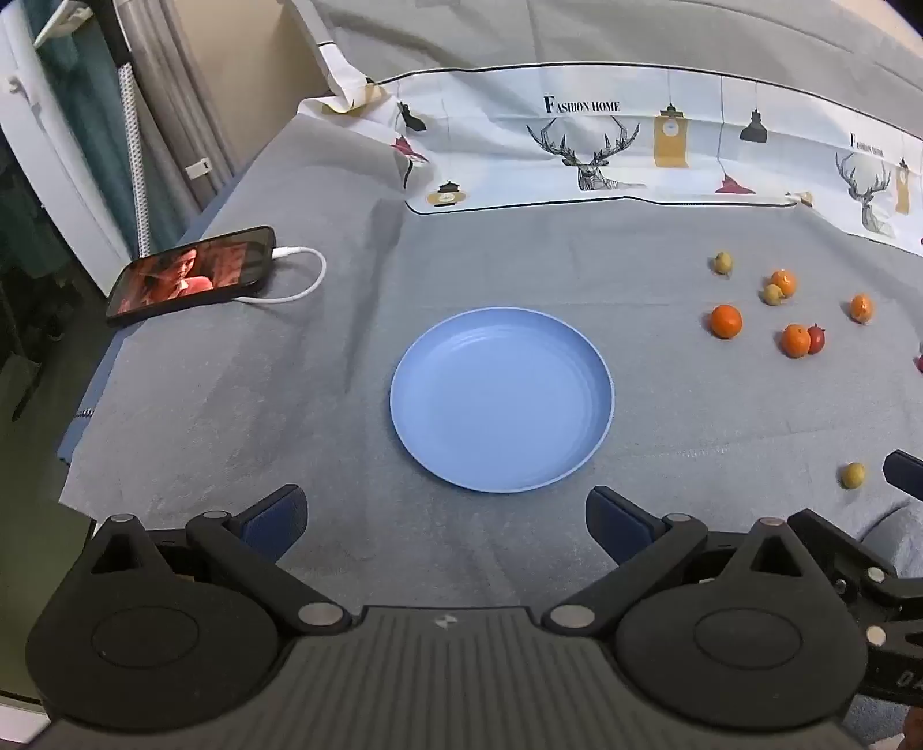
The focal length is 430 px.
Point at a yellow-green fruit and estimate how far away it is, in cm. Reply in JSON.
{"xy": [773, 295], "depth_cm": 40.6}
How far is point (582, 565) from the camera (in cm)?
29.9
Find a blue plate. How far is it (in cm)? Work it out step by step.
Location: (505, 399)
Opposite edges: (390, 400), (614, 400)
Size in the image = 614 − 390 = 224 px
True size ≈ 19.6 cm
Depth = focal length × true size / size in the image = 430 × 19.6 / 224 = 37.6 cm
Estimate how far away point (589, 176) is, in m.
0.597
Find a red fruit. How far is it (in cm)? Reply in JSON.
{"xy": [815, 332], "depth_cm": 36.1}
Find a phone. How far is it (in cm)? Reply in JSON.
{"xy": [216, 269], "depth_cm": 29.3}
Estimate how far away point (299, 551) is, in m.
0.264
